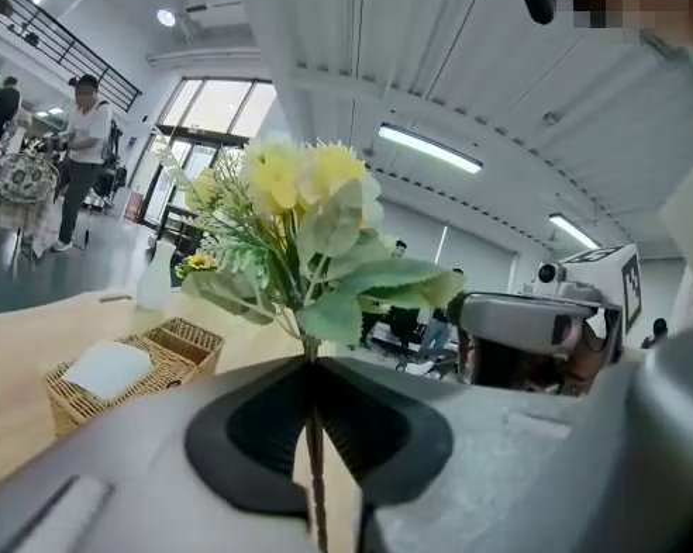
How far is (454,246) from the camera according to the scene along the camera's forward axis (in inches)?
155.08

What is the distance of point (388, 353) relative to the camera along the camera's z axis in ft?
11.79

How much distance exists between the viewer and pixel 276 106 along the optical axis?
11.302ft

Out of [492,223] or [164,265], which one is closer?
[164,265]

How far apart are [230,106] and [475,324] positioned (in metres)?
5.98

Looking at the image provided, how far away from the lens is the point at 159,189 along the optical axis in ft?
11.78

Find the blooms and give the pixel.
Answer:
[276, 180]

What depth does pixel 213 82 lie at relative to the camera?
3503 millimetres

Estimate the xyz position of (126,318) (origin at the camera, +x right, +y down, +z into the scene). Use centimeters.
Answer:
(-54.1, 12.7, 36.1)

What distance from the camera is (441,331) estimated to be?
2.95m

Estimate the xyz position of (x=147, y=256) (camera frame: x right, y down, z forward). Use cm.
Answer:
(-269.9, -20.4, 212.7)

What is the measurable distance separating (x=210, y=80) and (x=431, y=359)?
7500 mm

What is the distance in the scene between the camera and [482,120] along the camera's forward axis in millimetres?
1651

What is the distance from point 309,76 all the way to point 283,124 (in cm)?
237.2

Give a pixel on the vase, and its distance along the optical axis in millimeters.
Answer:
[152,287], 442 millimeters

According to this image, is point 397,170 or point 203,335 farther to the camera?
point 397,170

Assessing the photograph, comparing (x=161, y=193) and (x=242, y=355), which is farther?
(x=161, y=193)

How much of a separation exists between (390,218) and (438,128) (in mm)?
2020

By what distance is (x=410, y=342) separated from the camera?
3570 millimetres
